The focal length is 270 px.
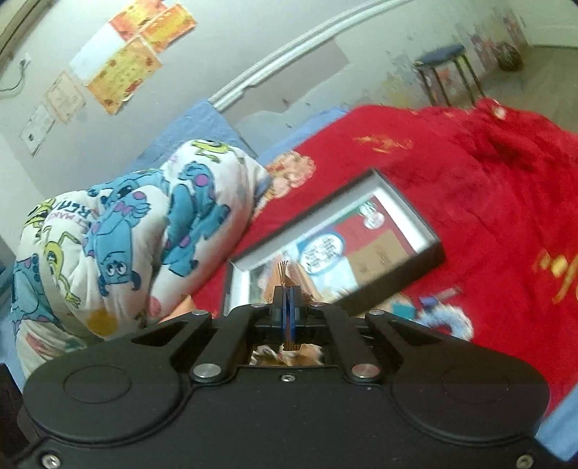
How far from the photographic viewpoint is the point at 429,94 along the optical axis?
1132 millimetres

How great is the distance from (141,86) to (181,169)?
33.67 inches

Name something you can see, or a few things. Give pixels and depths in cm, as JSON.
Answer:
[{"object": "box", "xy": [430, 259], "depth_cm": 26.2}, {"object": "red blanket", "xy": [487, 180], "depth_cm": 29.0}, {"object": "blue scrunchie", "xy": [444, 321], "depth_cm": 20.8}]

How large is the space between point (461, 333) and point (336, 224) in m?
0.286

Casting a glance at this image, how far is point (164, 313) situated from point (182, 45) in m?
1.235

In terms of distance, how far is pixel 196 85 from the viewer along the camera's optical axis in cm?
115.4

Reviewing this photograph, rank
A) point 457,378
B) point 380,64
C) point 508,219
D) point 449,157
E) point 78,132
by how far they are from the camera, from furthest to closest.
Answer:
point 380,64 > point 78,132 > point 449,157 > point 508,219 > point 457,378

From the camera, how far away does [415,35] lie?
3.979ft

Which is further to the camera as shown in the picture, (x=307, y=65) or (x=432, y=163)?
(x=307, y=65)

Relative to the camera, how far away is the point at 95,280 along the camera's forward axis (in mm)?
507

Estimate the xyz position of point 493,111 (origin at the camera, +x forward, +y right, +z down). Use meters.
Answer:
(0.345, 0.370, -0.208)

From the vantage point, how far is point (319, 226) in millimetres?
473

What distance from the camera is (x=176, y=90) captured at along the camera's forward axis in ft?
3.744

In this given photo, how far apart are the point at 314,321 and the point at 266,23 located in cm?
146.9

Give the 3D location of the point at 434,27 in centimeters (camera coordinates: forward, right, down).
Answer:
(120.0, 96.5, -131.0)

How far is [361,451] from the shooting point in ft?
0.105

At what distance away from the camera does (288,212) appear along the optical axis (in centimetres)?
59.5

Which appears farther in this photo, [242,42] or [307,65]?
[307,65]
